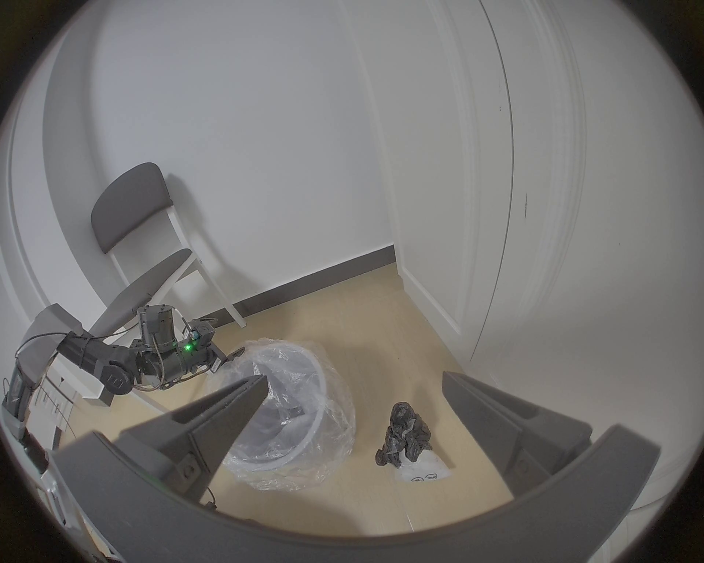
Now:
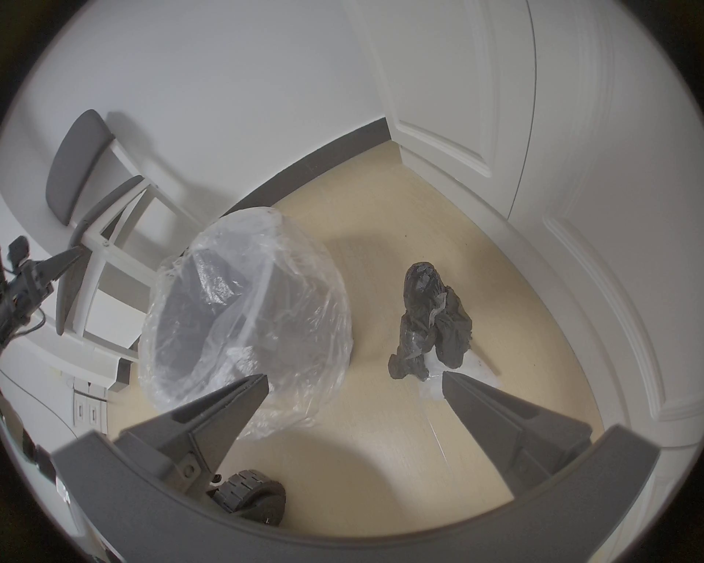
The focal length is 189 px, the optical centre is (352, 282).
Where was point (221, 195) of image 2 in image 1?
[253, 282]
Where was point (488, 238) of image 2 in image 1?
[459, 366]
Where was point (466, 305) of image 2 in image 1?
[435, 417]
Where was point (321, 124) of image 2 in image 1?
[345, 245]
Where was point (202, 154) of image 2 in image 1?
[245, 246]
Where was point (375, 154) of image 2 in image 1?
[383, 274]
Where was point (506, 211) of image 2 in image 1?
[468, 359]
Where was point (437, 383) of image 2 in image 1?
[407, 470]
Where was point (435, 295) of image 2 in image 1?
[407, 421]
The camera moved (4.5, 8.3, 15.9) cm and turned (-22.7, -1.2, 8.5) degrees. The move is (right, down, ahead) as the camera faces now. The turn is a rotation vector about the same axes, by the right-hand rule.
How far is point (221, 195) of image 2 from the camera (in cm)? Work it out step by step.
Match in image 1: (253, 282)
Lens distortion: too large to triangulate
Depth ≈ 58.4 cm
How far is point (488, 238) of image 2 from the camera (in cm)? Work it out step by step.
Match in image 1: (459, 366)
Lens distortion: too large to triangulate
Depth ≈ 32.5 cm
